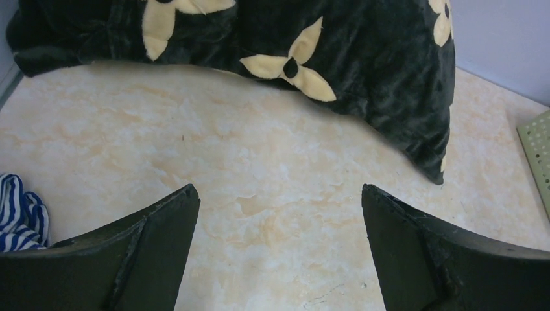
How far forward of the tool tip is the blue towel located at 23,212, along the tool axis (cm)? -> 6.0
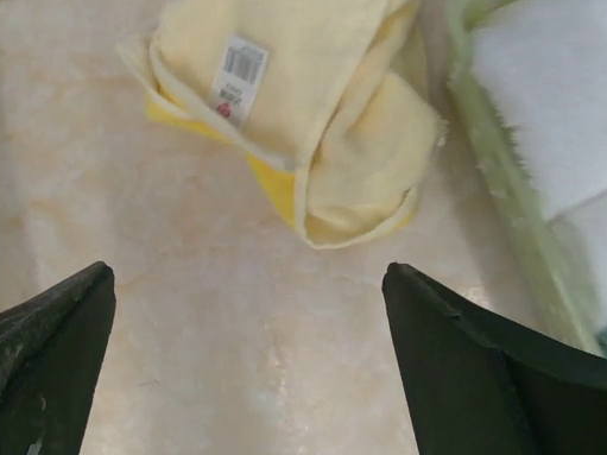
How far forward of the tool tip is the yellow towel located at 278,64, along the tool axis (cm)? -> 14.4
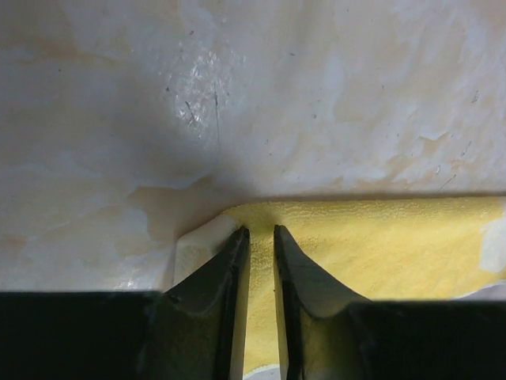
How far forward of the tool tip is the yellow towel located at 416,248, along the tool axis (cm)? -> 4.3
